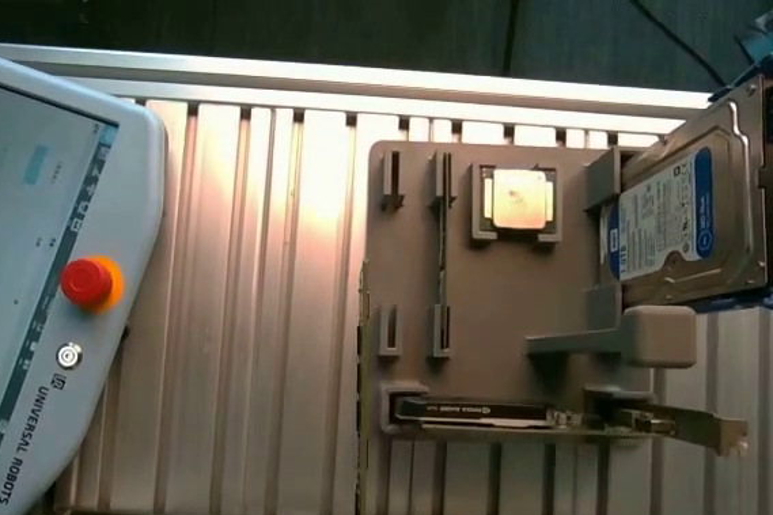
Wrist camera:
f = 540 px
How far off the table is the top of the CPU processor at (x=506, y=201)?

approx. 2.4 cm

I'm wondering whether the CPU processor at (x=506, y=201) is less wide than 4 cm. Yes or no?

no

